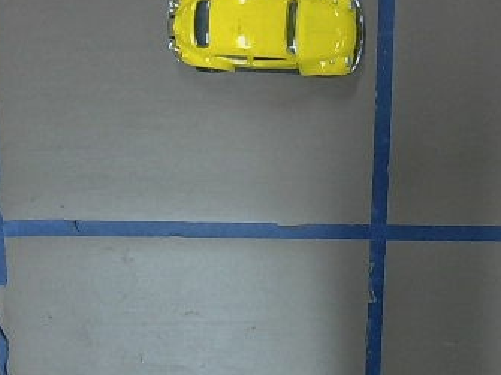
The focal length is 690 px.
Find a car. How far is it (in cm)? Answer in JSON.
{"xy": [223, 27], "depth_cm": 38.3}
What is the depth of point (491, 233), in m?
0.441
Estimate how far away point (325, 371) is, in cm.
45.6
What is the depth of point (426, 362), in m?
0.456
